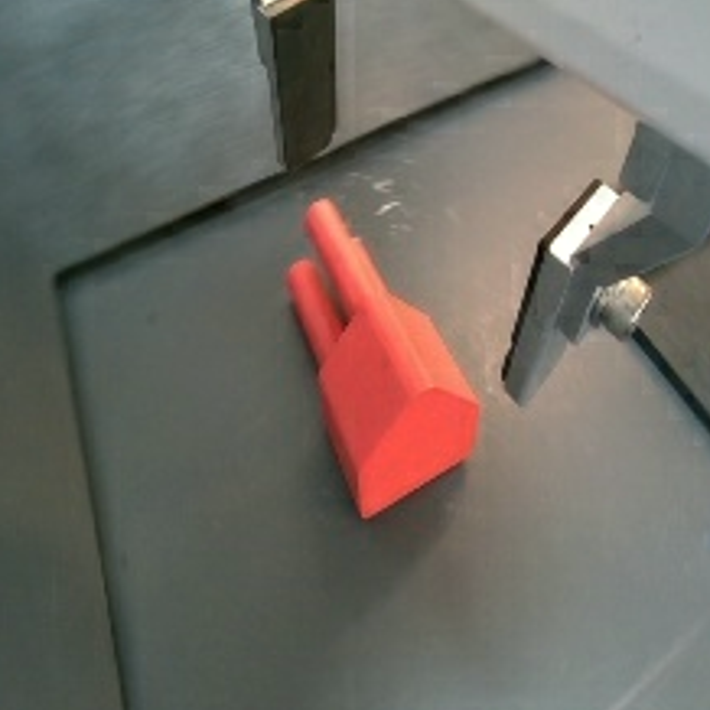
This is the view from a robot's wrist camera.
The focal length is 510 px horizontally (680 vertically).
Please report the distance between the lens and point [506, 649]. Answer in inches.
7.3 in
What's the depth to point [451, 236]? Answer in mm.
282 mm
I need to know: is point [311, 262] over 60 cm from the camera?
no
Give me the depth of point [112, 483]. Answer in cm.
22.0 cm
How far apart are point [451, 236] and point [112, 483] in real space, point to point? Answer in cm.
19.1 cm
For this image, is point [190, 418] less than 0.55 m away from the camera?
yes
